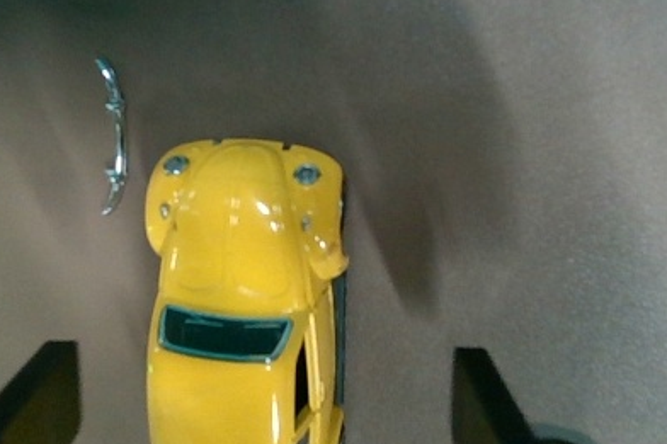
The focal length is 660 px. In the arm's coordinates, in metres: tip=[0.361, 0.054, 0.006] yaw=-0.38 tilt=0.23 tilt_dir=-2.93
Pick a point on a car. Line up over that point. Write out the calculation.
Car: at (242, 341)
Going straight down, the gripper lands at: (266, 385)
Error right in the image: about -0.001 m
Error up in the image: about 0.020 m
Image right, in the arm's axes = (cos(yaw), sin(yaw)) = (cos(-0.38), sin(-0.38)) = (0.929, -0.371)
Image up, in the arm's axes = (-sin(yaw), cos(yaw)) = (0.371, 0.929)
Move = error right * image right + error up * image up = -0.001 * (0.929, -0.371) + 0.020 * (0.371, 0.929) = (0.006, 0.019) m
Target = tip + move = (0.361, 0.054) + (0.006, 0.019) = (0.367, 0.073) m
Distance to move = sqrt(0.006^2 + 0.019^2) = 0.01992 m
Lined up before moving (within 0.02 m)? 0.01992 < 0.02, so yes
